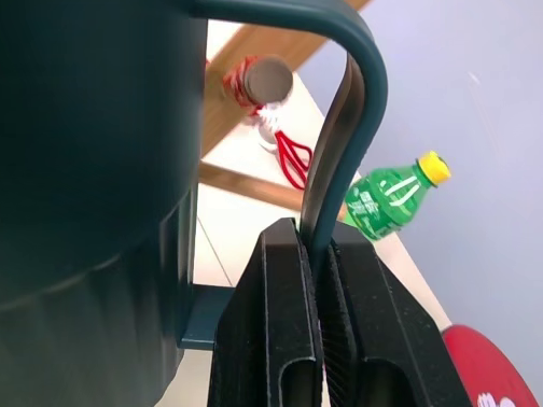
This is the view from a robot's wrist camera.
Pixel x=394, y=355 is how far from pixel x=404, y=295 (m)? Round it.
Approximately 0.01 meters.
How far from the camera would you say pixel x=394, y=355 is (m)? Round it.
0.06 meters from the camera.
Which of pixel x=351, y=81 and pixel x=425, y=171 is the camera farther from?
It's pixel x=425, y=171.
If you measured straight from pixel x=351, y=81 to pixel x=434, y=336 with a ruler, what would you get (m)? Round it.
Roughly 0.04 meters.
the camera and pixel x=375, y=235 less than 0.3 meters apart?
no
How far does the camera sit from pixel x=404, y=295 (m)? Round it.
Pixel x=404, y=295 sits about 0.07 meters away.
So how far away from us is pixel x=359, y=31 in this picture (m)? Round it.
Depth: 0.06 meters.
